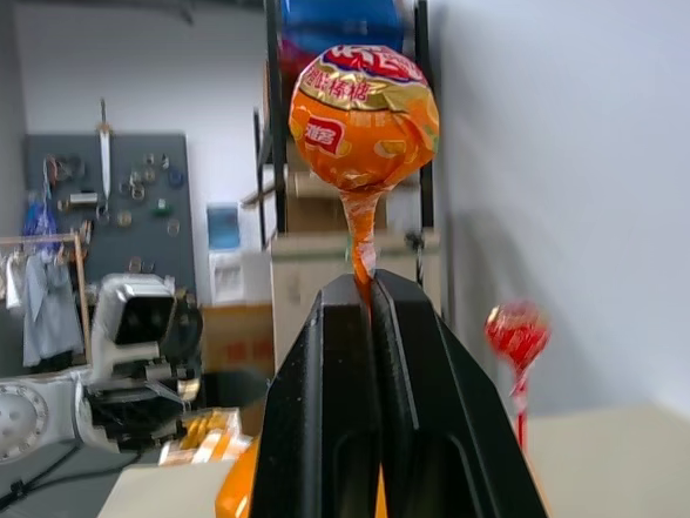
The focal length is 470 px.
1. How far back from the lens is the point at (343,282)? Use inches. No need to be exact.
Roughly 4 inches.
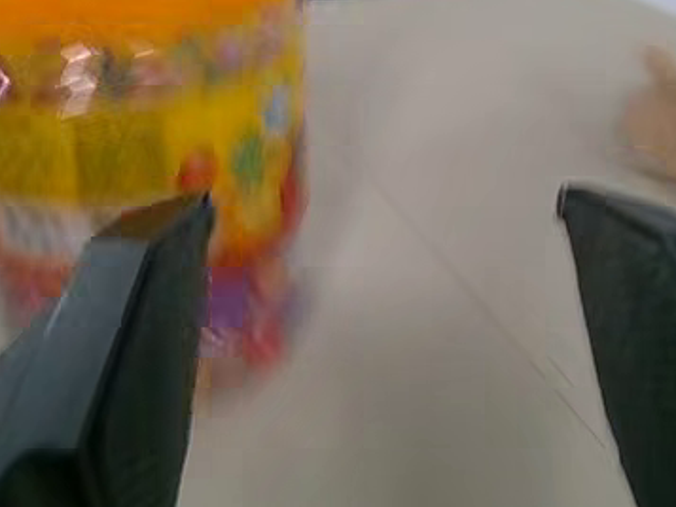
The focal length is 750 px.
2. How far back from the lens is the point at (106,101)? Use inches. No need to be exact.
Roughly 9 inches.
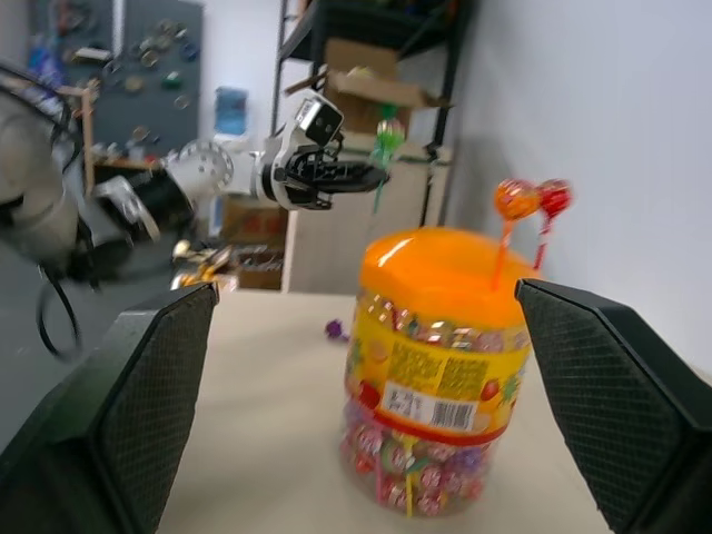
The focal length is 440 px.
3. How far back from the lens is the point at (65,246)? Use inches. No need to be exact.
Roughly 14 inches.
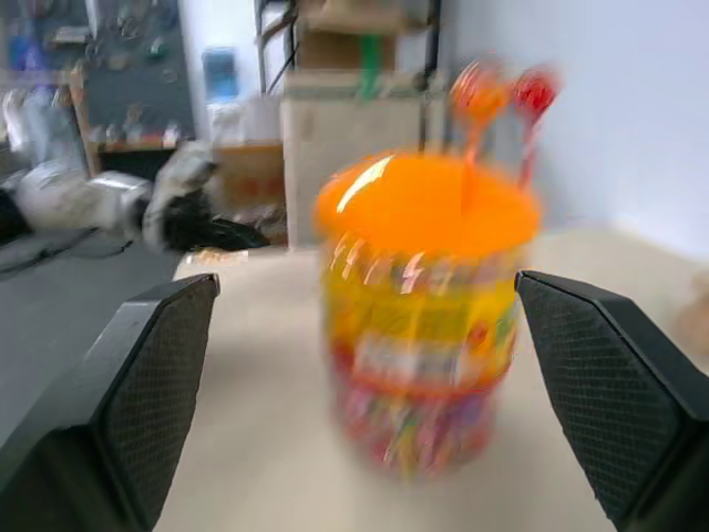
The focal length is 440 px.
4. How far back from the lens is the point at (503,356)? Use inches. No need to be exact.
Roughly 11 inches.
